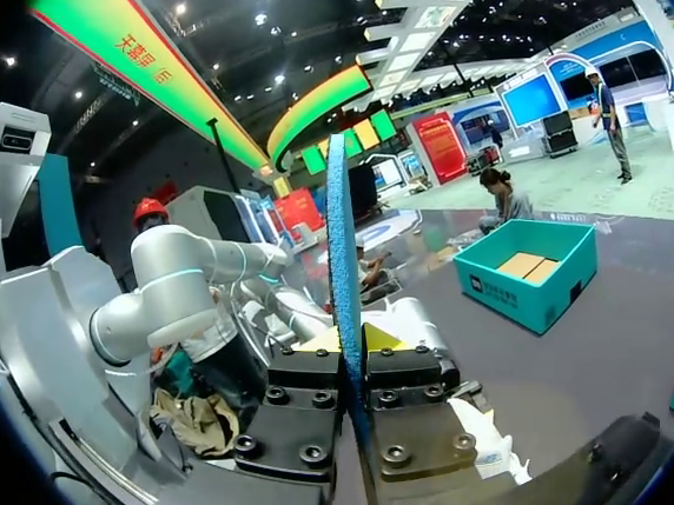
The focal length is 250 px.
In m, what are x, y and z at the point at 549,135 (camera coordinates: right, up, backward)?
(4.945, 2.649, -3.758)

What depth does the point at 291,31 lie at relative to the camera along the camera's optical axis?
13.922 feet

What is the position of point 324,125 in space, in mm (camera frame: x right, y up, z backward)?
(-475, 4302, -7714)

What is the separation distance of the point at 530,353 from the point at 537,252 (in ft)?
1.435

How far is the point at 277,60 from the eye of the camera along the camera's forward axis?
16.882 feet

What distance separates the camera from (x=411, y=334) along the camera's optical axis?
0.492 m

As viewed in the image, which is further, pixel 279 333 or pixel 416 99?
pixel 416 99

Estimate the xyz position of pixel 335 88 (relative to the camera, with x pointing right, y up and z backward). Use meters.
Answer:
(-0.132, 4.962, -6.443)

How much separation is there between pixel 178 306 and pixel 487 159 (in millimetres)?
8245

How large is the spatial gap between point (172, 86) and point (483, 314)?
6.775m

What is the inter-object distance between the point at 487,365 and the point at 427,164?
7890mm

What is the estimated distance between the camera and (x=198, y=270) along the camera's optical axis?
37.7 cm

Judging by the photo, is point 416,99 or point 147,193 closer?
point 147,193

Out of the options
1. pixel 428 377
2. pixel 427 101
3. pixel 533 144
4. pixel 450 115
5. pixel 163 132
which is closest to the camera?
pixel 428 377

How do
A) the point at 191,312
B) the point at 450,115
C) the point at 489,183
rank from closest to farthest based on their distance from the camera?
the point at 191,312
the point at 489,183
the point at 450,115

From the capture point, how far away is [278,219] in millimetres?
7562

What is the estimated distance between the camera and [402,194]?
7766 millimetres

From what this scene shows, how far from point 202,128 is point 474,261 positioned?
7690 mm

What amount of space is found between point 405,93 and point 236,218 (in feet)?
23.460

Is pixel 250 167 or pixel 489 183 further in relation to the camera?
pixel 250 167

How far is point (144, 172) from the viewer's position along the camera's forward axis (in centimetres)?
558.5

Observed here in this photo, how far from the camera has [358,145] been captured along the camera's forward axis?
769.9cm

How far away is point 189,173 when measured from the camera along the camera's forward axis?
6.412 metres
